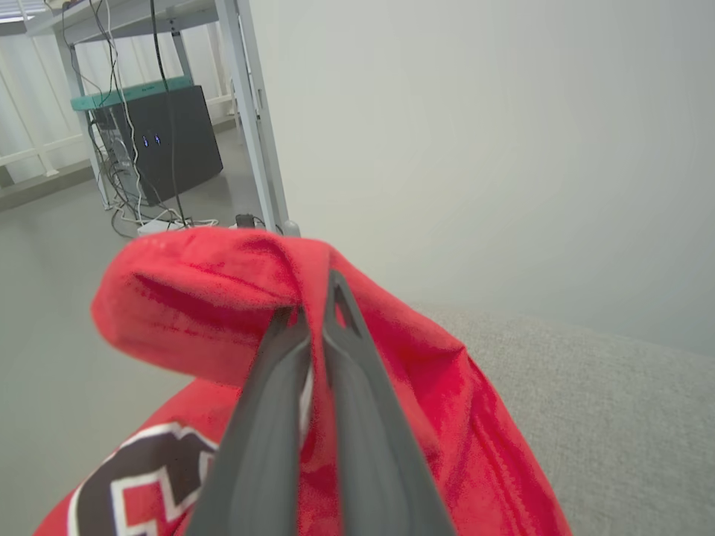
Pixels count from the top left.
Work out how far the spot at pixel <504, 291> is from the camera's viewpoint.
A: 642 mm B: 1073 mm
A
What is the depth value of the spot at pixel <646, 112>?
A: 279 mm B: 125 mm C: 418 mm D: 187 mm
C
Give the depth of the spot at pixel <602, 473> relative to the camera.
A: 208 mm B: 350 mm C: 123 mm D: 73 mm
A
